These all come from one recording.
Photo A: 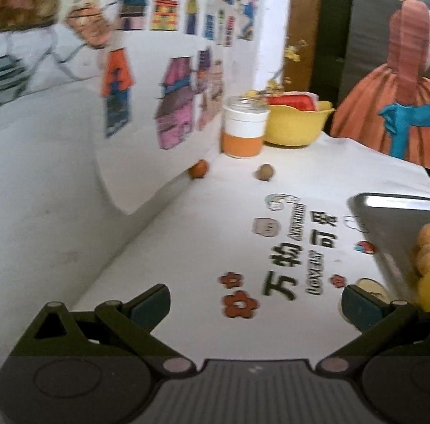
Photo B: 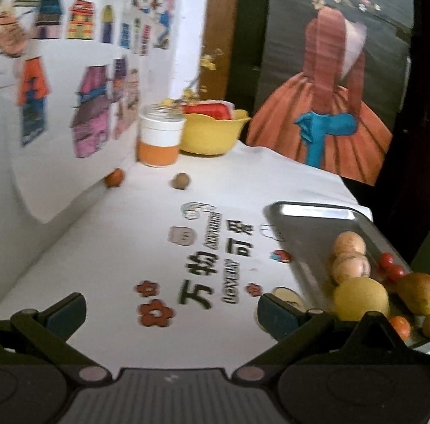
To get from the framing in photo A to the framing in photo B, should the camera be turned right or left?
right
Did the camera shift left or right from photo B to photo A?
left
